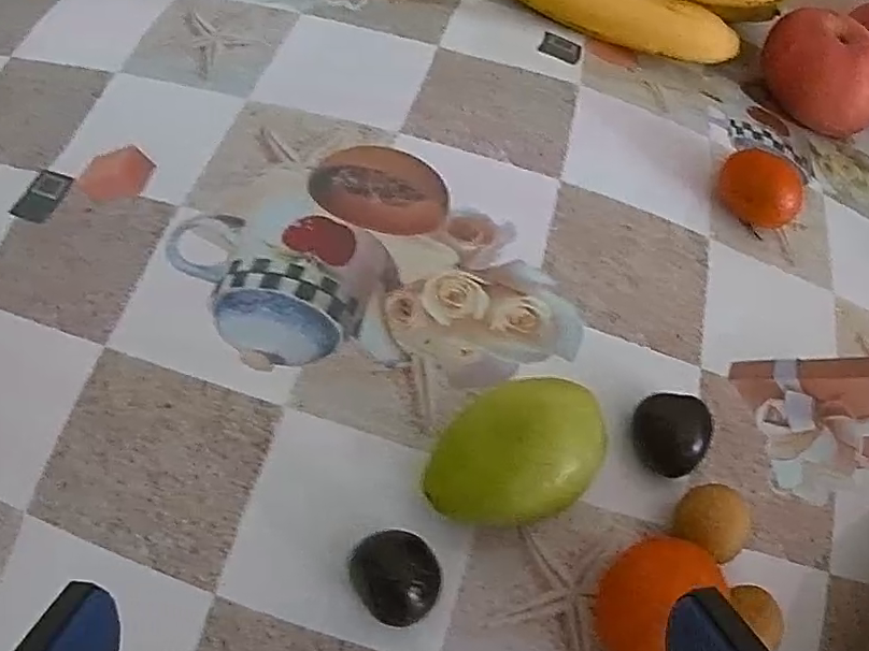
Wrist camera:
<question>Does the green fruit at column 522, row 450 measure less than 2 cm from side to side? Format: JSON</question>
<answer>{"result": false}</answer>
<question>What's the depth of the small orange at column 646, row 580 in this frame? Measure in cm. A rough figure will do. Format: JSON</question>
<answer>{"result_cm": 16}</answer>
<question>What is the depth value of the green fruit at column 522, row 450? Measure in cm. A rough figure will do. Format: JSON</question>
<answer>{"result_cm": 17}</answer>
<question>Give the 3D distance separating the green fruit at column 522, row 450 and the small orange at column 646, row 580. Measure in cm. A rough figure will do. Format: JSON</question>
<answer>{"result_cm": 5}</answer>
